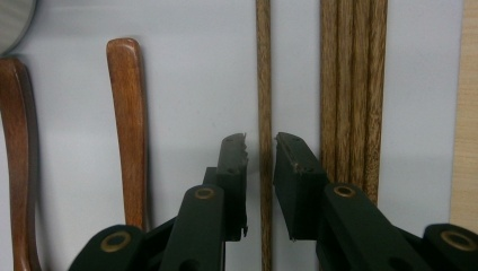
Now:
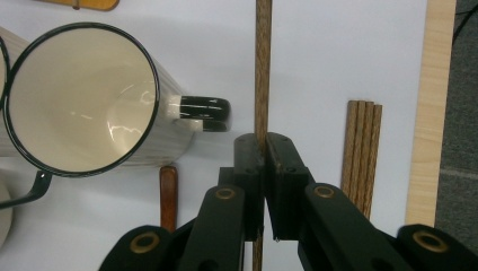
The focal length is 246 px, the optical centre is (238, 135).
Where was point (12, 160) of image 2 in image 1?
out of view
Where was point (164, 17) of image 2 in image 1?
out of view
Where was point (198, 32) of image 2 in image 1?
out of view
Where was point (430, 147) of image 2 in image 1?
out of view
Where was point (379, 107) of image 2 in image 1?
out of view
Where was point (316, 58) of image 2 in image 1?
out of view
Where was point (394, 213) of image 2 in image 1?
[432, 85]
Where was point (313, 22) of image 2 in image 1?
out of view
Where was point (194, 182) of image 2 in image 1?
[59, 83]
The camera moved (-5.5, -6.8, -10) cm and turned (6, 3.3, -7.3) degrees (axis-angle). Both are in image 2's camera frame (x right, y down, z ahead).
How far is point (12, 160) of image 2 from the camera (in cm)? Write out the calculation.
Match in image 1: out of view, so can't triangulate
Depth ≈ 23.3 cm
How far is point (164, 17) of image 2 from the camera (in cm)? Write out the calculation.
Match in image 1: out of view, so can't triangulate
Depth ≈ 23.8 cm
